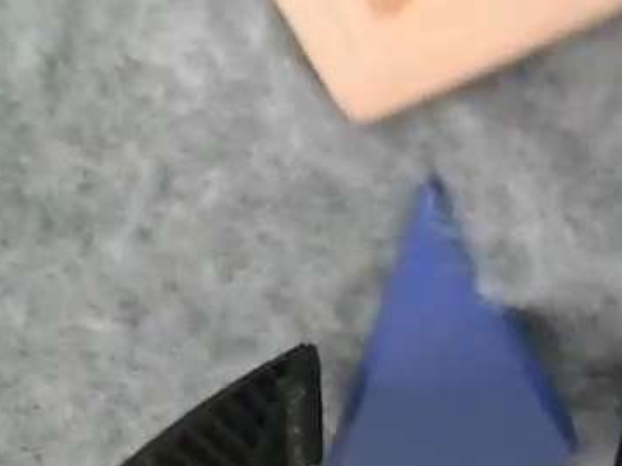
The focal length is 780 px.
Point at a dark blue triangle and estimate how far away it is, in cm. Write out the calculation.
Location: (444, 362)
Edge pixels: (363, 357), (574, 430)
Apparent span = √((574 − 363)² + (430 − 357)²) = 223 px
Real span ≈ 3.3 cm
Depth = focal length × real span / apparent span = 780 × 3.3 / 223 = 11.5 cm
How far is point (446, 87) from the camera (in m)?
0.089
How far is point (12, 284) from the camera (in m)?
0.126
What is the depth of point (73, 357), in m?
0.132
